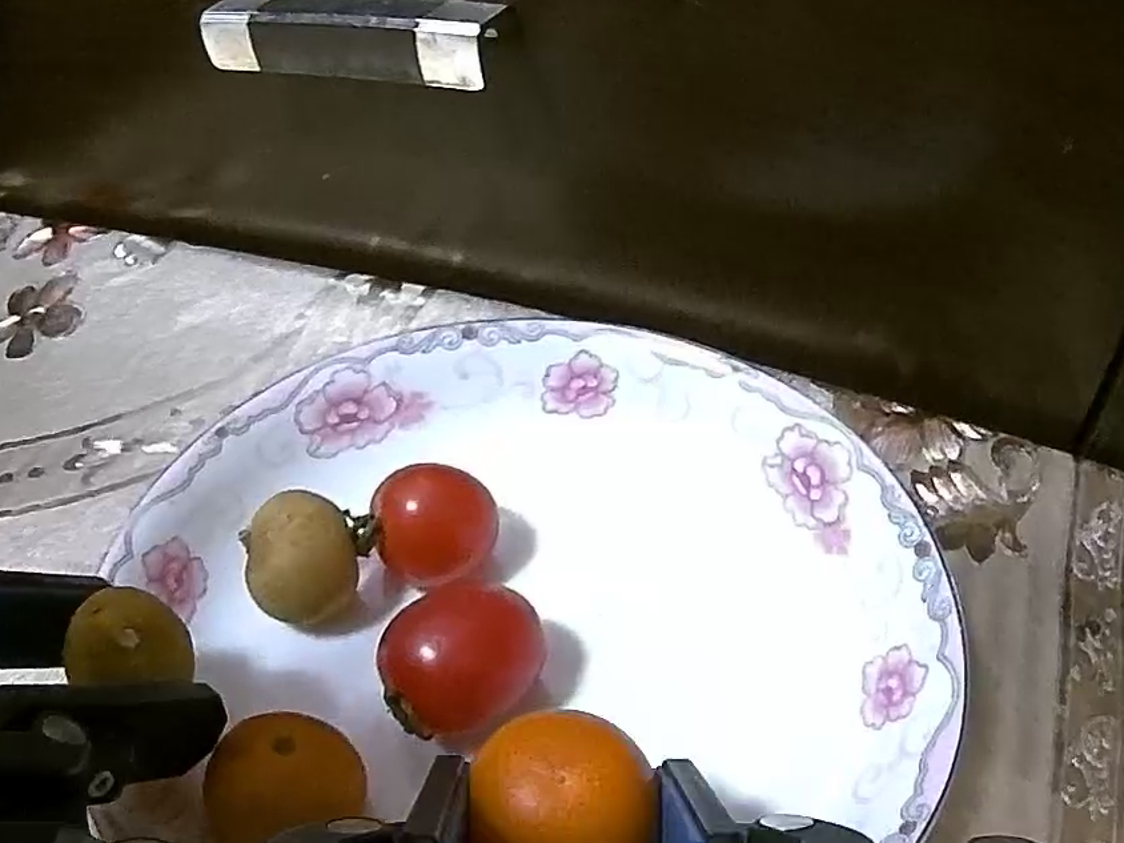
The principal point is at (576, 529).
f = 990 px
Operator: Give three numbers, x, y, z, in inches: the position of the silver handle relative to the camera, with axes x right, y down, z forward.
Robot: -2.2, -5.3, 9.2
